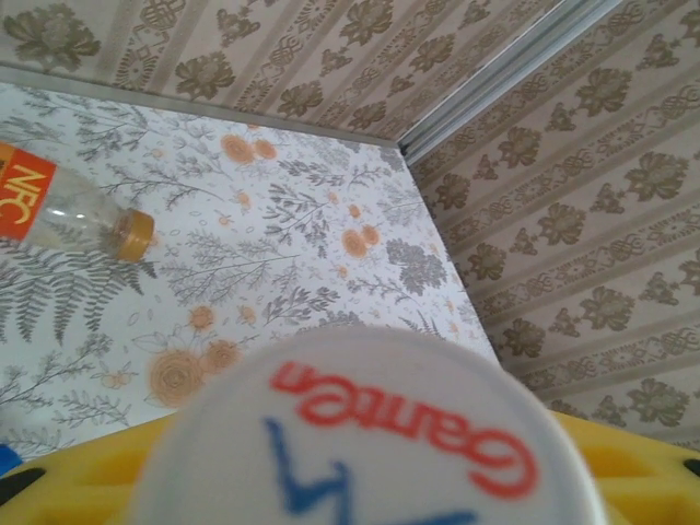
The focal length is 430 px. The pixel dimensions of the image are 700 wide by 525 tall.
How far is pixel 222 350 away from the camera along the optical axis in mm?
367

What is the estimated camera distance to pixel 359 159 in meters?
0.646

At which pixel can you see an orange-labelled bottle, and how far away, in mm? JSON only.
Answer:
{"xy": [44, 202], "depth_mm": 265}

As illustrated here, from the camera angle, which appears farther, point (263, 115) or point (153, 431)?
point (263, 115)

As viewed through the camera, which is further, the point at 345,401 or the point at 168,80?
the point at 168,80

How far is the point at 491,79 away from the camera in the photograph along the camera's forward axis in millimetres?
675

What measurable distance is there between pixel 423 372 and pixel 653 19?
2.296 feet

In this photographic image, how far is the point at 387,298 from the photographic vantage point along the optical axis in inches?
21.53

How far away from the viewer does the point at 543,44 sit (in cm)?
62.6

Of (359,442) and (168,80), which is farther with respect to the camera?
(168,80)

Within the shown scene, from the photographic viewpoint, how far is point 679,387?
56.3 cm

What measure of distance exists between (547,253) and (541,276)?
37mm

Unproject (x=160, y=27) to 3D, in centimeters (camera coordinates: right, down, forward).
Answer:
(-18.0, -21.9, 39.3)

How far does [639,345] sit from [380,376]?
664mm

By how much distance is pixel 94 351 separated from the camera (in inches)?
11.89

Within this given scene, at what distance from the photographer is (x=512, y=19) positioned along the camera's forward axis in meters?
0.586

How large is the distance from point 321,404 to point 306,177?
1.652ft

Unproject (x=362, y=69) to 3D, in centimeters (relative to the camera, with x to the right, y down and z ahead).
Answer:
(1.2, -25.7, 56.4)
